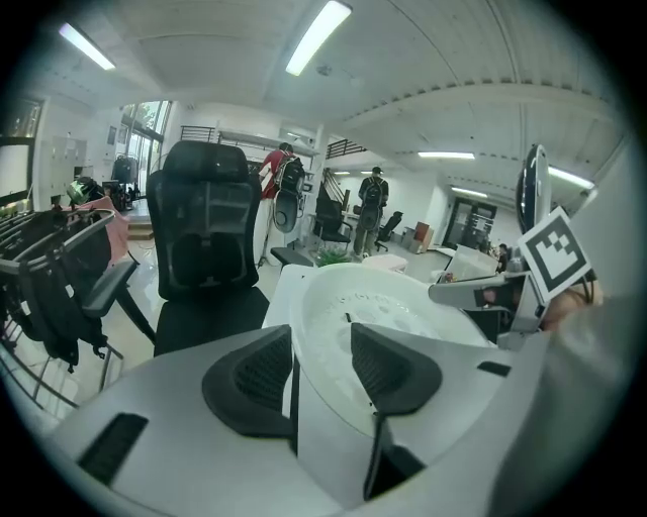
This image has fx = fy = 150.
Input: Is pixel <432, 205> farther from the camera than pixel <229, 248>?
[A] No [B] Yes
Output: B
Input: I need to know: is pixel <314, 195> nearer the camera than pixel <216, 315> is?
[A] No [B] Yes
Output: A
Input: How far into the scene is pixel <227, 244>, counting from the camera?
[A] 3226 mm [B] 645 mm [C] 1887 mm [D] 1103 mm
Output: B
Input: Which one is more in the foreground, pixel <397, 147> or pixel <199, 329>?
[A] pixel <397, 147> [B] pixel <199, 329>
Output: B
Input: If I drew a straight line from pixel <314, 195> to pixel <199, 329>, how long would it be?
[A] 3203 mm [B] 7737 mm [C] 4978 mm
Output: A
